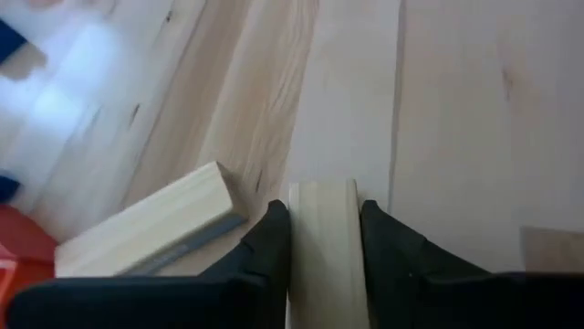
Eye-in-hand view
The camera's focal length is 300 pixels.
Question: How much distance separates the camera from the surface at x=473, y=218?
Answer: 3.7 in

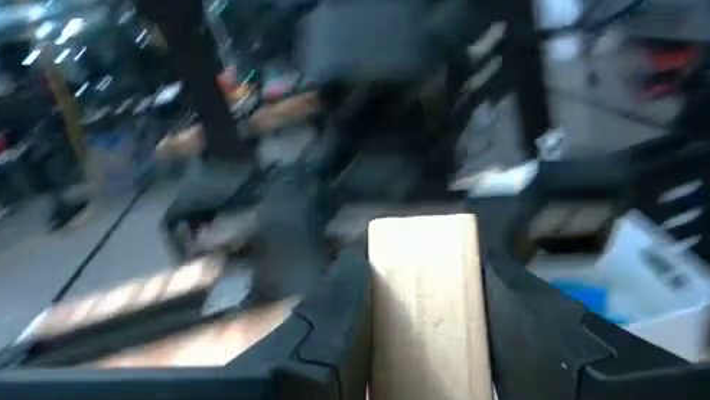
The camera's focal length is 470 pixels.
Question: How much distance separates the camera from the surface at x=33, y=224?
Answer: 163.0 in

